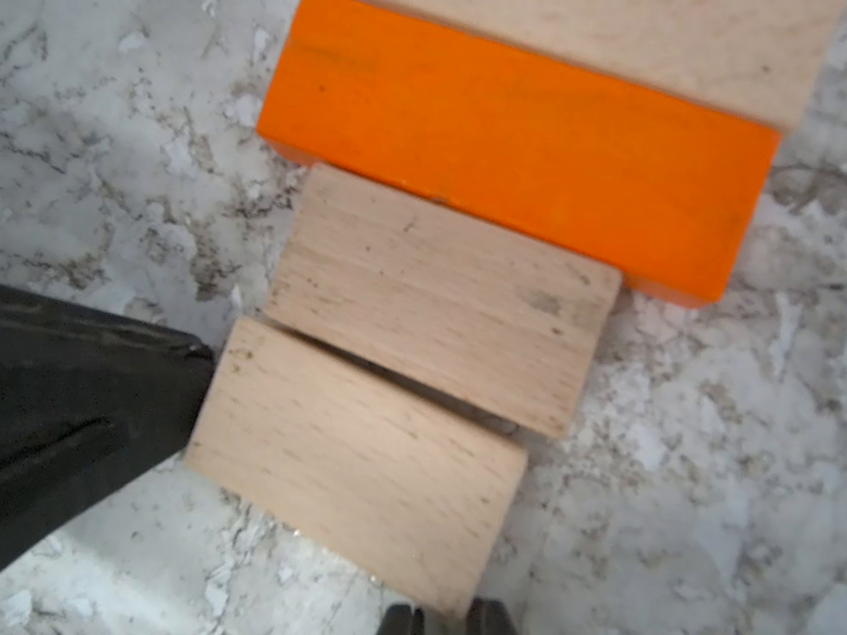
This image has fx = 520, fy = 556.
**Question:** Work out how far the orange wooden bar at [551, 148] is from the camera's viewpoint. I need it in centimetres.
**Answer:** 8.9 centimetres.

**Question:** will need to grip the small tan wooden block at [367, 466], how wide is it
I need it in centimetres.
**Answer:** 3.0 centimetres.

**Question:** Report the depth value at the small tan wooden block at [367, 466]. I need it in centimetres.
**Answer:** 9.2 centimetres.

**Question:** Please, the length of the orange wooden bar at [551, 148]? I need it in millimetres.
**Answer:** 87 millimetres.

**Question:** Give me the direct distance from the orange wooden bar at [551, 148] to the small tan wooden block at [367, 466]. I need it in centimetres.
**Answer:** 6.1 centimetres.

